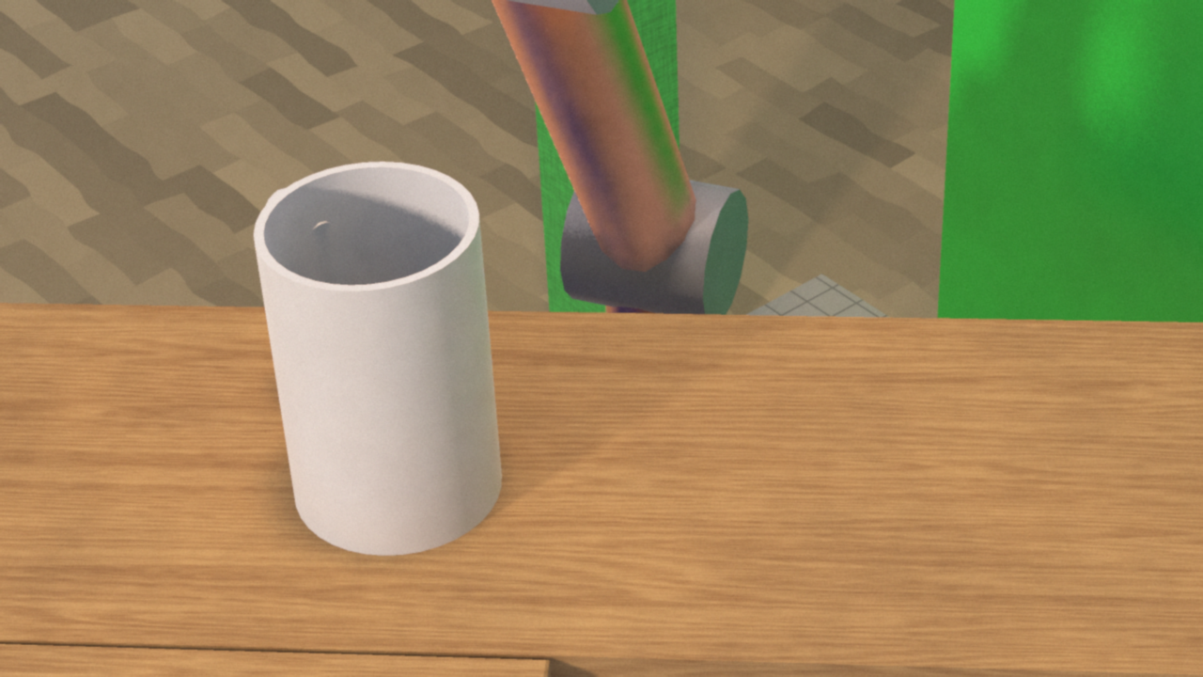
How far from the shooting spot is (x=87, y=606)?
77.6cm

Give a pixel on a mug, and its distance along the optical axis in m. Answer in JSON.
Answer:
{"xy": [382, 354], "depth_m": 0.739}

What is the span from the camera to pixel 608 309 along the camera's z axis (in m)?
1.057

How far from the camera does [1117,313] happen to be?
1.263 meters

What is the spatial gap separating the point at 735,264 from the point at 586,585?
30.6 cm

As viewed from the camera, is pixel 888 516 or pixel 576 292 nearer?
pixel 888 516

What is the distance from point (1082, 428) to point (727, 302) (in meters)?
0.256

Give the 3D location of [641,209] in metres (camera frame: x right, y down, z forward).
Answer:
(0.016, -0.052, 0.974)

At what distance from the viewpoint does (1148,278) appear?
48.56 inches

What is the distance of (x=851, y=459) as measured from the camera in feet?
2.682

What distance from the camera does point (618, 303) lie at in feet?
3.412

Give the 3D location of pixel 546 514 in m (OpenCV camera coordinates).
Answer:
(-0.018, 0.058, 0.802)

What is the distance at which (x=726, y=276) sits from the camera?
104.1 cm

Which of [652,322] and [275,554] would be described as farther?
[652,322]

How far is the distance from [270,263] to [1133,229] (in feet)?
2.021

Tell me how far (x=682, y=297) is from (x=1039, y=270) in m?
0.346

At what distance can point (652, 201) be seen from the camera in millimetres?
974
